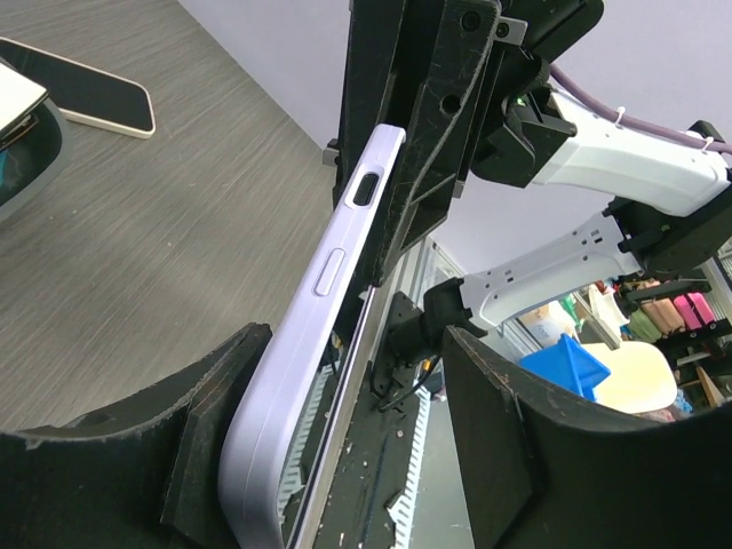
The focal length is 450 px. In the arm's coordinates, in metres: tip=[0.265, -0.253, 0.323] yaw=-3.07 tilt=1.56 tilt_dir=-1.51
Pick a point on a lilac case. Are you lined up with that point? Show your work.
Lilac case: at (263, 426)
Where the gripper would land if it went straight down: (81, 498)
Error right in the picture ≈ -0.040 m, ignoring height (the point only appears right of the landing spot because of the viewpoint)
Error up in the picture ≈ -0.046 m, ignoring height (the point only appears above the landing spot because of the viewpoint)
Picture right, in the arm's axes = (cos(yaw), sin(yaw)) = (cos(-3.07), sin(-3.07)) = (-0.997, -0.072)
Picture up, in the arm's axes = (-sin(yaw), cos(yaw)) = (0.072, -0.997)
Move = error right * picture right + error up * picture up = -0.040 * (-0.997, -0.072) + (-0.046) * (0.072, -0.997) = (0.037, 0.049) m
New position = tip + move = (0.265, -0.253) + (0.037, 0.049) = (0.302, -0.204) m
Distance to move = sqrt(0.037^2 + 0.049^2) = 0.061 m
Lined up (within 0.02 m)? 0.061 >= 0.02, so no
